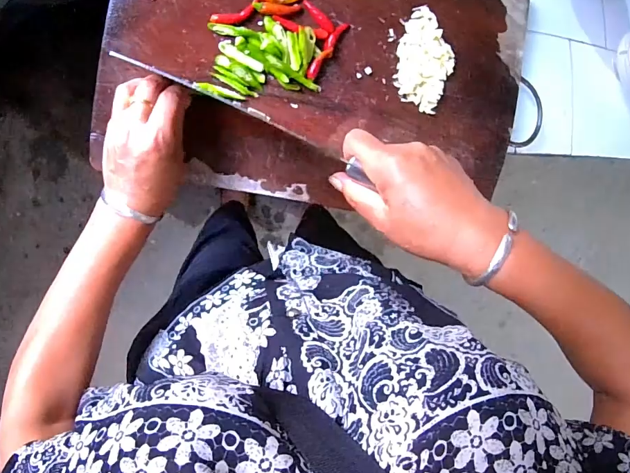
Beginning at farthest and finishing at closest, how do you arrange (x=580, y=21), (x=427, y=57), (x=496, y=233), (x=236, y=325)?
(x=580, y=21), (x=427, y=57), (x=236, y=325), (x=496, y=233)

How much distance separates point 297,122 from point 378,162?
132mm

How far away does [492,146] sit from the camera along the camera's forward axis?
0.414 meters

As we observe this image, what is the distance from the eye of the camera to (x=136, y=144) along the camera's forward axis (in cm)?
30.2

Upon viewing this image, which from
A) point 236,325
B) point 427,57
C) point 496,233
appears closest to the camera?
point 496,233

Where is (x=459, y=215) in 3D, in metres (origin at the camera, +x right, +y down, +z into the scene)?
(0.092, -0.014, 0.260)

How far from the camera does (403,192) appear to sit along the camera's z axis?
273 mm

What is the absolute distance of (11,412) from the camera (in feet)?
0.797

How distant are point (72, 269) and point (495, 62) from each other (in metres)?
0.447

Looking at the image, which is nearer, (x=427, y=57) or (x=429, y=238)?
(x=429, y=238)

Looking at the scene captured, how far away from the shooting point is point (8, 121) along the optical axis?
98.0 cm

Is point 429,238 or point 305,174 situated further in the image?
point 305,174

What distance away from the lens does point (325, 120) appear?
0.385 meters

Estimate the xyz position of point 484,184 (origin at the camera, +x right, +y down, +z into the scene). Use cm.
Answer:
(18.2, -5.7, 42.8)

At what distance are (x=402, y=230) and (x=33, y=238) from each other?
1272 millimetres

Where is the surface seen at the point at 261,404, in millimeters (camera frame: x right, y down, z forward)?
(-24, 79, 188)

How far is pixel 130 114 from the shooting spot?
0.300 metres

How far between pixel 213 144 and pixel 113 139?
0.319 ft

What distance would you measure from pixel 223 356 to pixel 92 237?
5.91 inches

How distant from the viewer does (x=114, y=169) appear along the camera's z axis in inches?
12.49

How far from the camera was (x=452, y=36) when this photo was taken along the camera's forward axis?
0.377m

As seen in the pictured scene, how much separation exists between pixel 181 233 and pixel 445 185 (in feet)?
3.617
